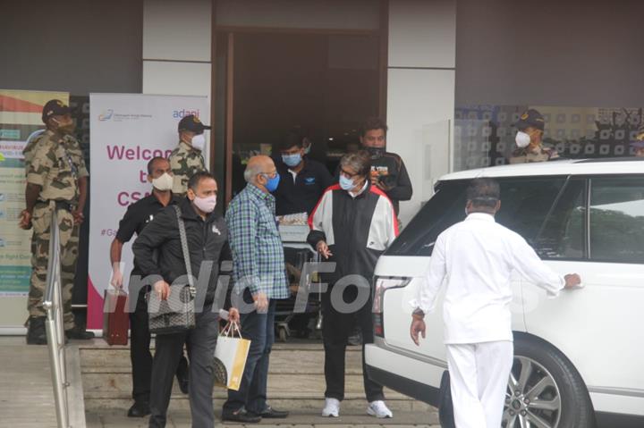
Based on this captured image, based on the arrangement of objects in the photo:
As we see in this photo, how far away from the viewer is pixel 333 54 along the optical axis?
1355 centimetres

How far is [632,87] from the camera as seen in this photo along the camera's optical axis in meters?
12.6

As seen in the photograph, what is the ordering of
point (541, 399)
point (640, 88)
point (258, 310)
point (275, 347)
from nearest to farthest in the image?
point (541, 399) < point (258, 310) < point (275, 347) < point (640, 88)

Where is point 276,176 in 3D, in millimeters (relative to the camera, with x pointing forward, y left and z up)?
(9023, 359, 298)

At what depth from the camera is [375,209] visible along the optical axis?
9.21m

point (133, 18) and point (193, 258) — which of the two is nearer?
point (193, 258)

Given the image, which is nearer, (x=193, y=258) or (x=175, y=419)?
(x=193, y=258)

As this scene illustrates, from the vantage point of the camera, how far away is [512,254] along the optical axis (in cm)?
671

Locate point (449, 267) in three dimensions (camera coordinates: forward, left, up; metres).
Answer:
(6.87, -0.77, -0.32)

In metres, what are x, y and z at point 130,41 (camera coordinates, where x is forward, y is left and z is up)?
(11.92, 2.01, 1.81)

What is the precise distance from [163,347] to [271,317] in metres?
1.54

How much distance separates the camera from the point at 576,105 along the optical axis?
12.5 metres

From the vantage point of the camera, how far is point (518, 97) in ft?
41.0

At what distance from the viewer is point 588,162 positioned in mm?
7164

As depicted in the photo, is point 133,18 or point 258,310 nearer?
point 258,310

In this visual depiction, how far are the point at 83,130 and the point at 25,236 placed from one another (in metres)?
1.27

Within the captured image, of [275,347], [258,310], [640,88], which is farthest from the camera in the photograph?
[640,88]

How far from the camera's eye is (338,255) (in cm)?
922

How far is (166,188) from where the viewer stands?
9.03 metres

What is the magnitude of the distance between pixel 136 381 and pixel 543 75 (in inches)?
236

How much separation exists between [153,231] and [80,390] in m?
1.71

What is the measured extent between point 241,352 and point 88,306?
344cm

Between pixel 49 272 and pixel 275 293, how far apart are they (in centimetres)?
199
